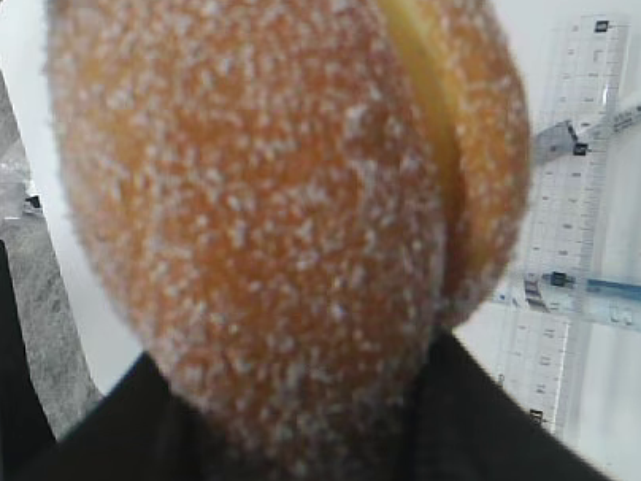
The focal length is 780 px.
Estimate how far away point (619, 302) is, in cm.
27.3
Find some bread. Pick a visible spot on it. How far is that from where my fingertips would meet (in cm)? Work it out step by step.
Where the fingertips would meet: at (297, 319), depth: about 12.1 cm
Bread: at (289, 97), depth: about 7.6 cm
Ahead = object depth - fingertip depth = 7.6 - 12.1 = -4.5 cm
Right of the fingertips: about 0.0 cm
Down from the fingertips: about -3.1 cm
Distance = sqrt(ahead^2 + right^2 + down^2) = sqrt((-4.5)^2 + 0.0^2 + (-3.1)^2) = 5.5 cm
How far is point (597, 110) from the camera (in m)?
0.30
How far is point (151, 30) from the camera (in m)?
0.08
